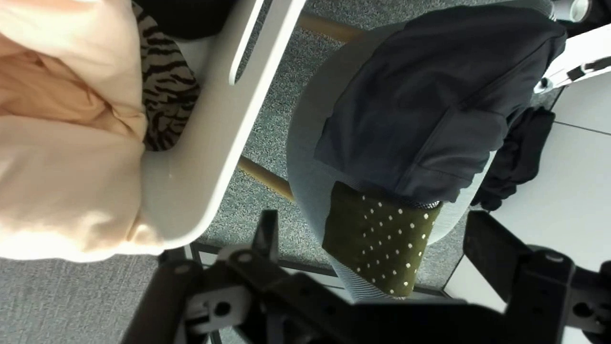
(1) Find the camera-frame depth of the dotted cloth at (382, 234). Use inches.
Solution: Somewhere near 12 inches.
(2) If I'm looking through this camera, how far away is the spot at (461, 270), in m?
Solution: Somewhere near 1.86 metres.
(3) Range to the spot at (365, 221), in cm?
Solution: Depth: 33 centimetres.
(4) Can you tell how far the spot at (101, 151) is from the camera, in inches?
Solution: It's about 8 inches away.
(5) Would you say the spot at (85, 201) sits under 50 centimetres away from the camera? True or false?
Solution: True.
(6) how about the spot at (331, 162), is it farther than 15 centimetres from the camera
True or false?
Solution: True.
